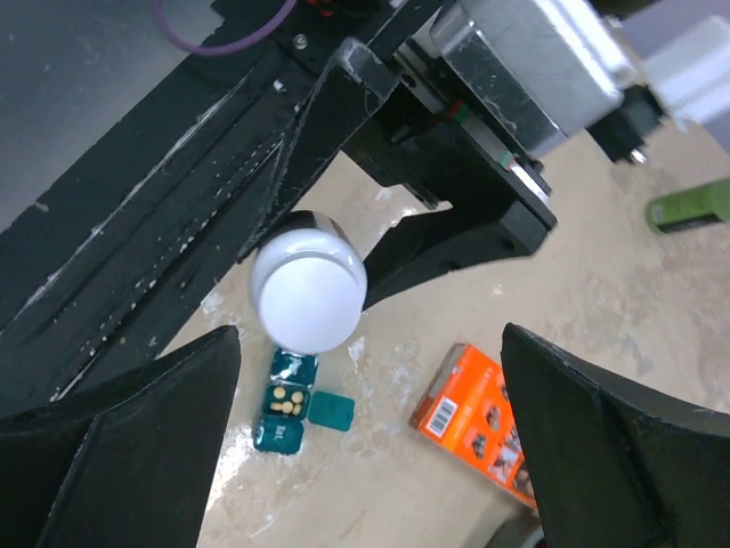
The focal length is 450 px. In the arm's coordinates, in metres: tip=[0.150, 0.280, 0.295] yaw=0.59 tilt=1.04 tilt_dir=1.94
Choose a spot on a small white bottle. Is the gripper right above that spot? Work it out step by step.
Small white bottle: pixel (308, 284)
Spot straight below the gripper: (347, 335)
Error right in the picture: about -0.017 m
Error up in the picture: about 0.018 m
Picture right, in the arm's axes = (cos(yaw), sin(yaw)) = (cos(0.59), sin(0.59)) = (0.831, 0.556)
Picture up, in the arm's axes = (-sin(yaw), cos(yaw)) = (-0.556, 0.831)
Move = error right * picture right + error up * picture up = -0.017 * (0.831, 0.556) + 0.018 * (-0.556, 0.831) = (-0.024, 0.006) m
Goal = tip + move = (0.150, 0.280) + (-0.024, 0.006) = (0.126, 0.286) m
Distance to move = sqrt((-0.024)^2 + 0.006^2) = 0.025 m
Lined up (within 0.02 m)? 0.025 >= 0.02, so no
